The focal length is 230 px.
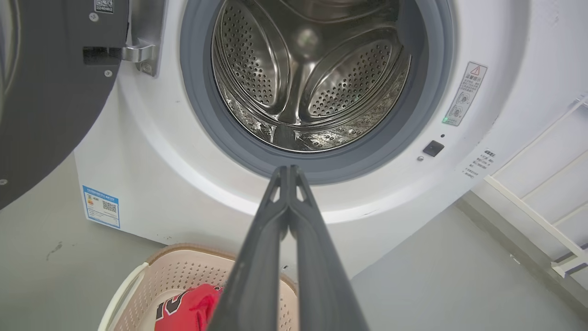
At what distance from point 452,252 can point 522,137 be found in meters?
0.948

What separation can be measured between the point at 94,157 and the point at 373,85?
697mm

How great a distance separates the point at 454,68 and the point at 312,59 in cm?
42.8

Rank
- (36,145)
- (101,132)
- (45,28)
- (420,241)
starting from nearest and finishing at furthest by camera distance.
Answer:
(45,28)
(36,145)
(101,132)
(420,241)

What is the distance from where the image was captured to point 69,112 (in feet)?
0.776

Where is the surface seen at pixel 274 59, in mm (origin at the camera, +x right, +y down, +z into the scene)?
(-50, -285, 647)

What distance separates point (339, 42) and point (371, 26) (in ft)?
0.289

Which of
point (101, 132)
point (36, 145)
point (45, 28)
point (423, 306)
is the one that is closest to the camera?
point (45, 28)

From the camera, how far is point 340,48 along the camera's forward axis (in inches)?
24.41

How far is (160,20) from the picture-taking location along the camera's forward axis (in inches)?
10.42

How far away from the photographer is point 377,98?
0.680 m

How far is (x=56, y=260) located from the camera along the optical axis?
1.400 feet

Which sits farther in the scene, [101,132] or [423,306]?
[423,306]

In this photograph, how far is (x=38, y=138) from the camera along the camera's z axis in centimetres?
22.7

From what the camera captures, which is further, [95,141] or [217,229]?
[217,229]

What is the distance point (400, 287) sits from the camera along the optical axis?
0.748 metres

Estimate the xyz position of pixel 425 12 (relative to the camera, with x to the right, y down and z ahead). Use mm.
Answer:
(145, -160, 240)

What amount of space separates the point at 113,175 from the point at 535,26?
625 millimetres

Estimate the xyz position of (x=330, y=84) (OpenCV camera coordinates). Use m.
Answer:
(0.115, -0.226, 0.686)

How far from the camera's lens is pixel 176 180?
0.389 metres

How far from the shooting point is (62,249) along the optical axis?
445 mm

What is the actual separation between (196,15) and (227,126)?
154 millimetres
